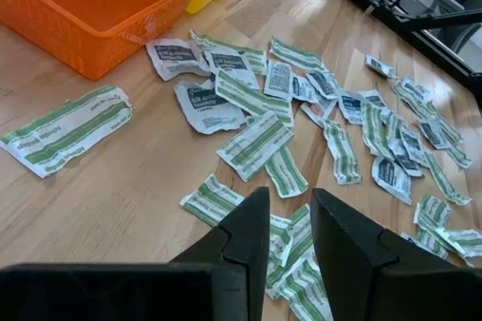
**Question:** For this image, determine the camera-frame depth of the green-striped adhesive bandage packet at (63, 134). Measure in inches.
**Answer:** 7.9

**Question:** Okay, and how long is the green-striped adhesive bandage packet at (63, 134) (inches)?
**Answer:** 3.2

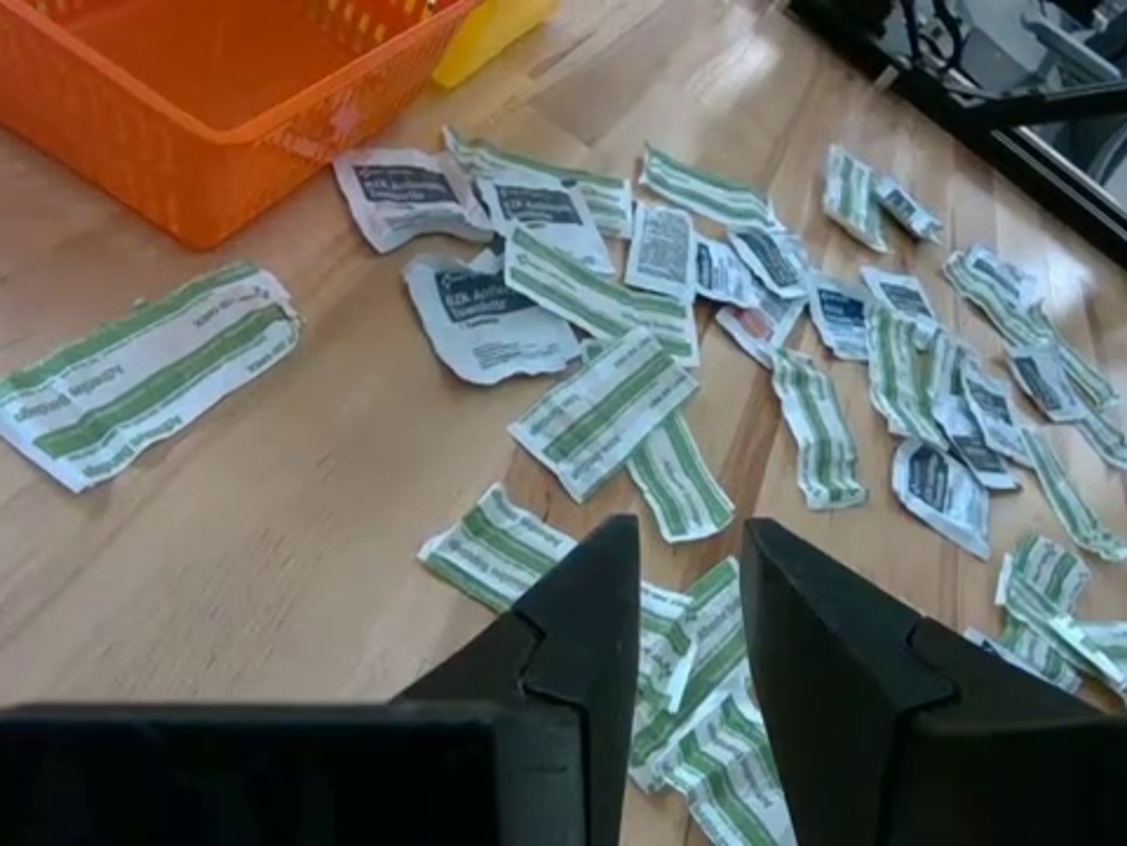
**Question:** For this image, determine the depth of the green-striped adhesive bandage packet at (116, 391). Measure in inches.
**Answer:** 7.8

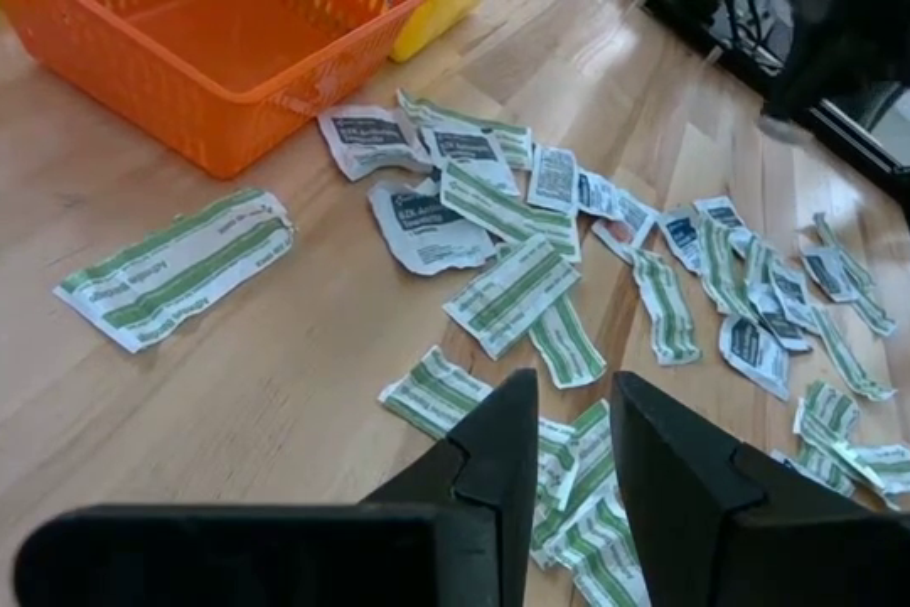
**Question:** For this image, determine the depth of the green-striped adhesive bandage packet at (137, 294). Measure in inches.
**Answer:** 7.6

